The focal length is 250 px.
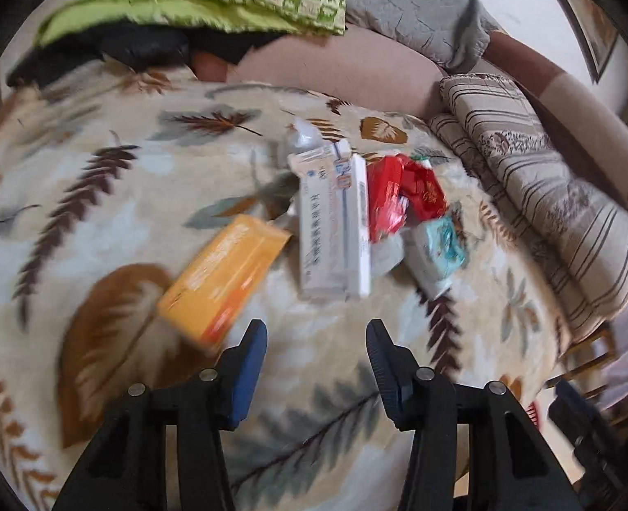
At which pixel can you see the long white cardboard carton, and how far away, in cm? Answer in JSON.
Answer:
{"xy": [333, 226], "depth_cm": 18.5}

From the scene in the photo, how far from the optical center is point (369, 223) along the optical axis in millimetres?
184

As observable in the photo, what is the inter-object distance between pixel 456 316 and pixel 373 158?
0.254m

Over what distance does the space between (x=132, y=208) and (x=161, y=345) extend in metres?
0.129

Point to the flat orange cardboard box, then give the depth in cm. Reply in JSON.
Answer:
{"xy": [225, 281], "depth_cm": 15.5}

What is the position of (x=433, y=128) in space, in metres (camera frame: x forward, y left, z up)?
(0.606, -0.345, 0.371)

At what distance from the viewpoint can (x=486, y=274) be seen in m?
0.311

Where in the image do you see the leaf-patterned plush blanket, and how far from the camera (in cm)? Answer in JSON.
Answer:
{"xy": [114, 217], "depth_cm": 17.0}

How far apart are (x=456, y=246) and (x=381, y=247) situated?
4.03 inches

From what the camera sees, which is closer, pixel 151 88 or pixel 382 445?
pixel 382 445

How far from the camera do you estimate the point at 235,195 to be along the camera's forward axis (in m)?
0.232

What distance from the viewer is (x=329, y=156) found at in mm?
186

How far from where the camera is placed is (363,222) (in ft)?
0.592

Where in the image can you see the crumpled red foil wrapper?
(405, 193)

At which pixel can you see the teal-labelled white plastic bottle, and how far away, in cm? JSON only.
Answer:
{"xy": [438, 250], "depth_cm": 21.4}

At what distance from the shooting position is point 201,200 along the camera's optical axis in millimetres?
215

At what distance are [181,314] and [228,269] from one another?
45 mm

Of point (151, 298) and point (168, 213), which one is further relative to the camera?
point (168, 213)

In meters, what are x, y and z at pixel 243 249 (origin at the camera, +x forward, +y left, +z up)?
(0.175, 0.050, 0.004)

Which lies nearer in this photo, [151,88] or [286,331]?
[286,331]

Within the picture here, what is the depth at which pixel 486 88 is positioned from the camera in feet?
1.531

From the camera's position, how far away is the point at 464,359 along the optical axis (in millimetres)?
210
